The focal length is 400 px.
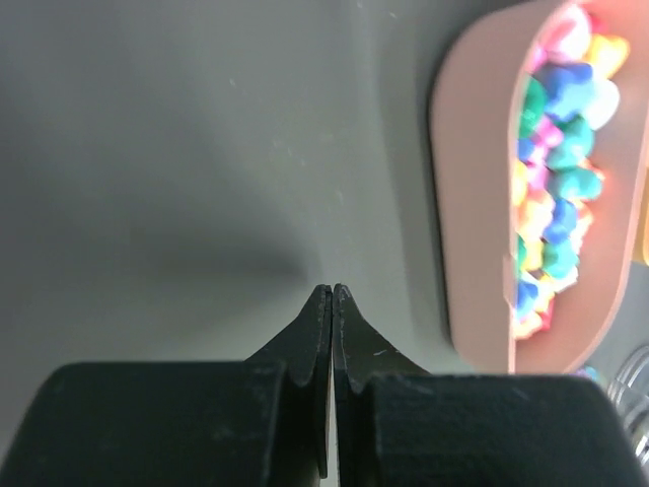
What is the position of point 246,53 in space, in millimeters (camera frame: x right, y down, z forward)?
(-25, -57, 118)

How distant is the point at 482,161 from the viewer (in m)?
0.146

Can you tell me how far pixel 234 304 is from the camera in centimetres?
14.3

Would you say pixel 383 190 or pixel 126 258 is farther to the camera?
pixel 383 190

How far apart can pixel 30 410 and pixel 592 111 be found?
217 mm

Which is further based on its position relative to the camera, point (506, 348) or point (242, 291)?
point (506, 348)

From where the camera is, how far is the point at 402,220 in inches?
6.88

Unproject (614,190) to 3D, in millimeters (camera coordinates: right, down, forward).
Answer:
(149, -28, 205)

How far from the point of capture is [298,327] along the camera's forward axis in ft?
0.333

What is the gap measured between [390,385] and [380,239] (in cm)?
14.0

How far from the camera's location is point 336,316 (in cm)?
11.0

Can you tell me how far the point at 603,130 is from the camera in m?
0.195

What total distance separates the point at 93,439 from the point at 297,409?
2.1 cm

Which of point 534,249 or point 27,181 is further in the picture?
point 534,249

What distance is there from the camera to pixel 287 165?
0.137 m

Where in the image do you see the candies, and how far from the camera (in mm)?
(558,152), 180 mm

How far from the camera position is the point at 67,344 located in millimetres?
117

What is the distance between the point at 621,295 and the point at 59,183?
273mm
